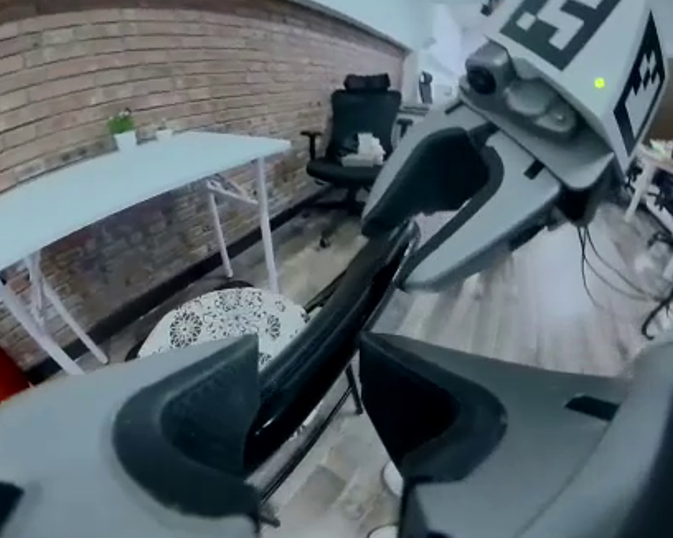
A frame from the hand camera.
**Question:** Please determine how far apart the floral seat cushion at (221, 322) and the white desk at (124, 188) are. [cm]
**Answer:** 37.4

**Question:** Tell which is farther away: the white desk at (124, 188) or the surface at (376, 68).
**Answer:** surface at (376, 68)

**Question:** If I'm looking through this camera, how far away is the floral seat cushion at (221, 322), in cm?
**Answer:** 57.3

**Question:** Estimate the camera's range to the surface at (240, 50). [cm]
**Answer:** 84.3

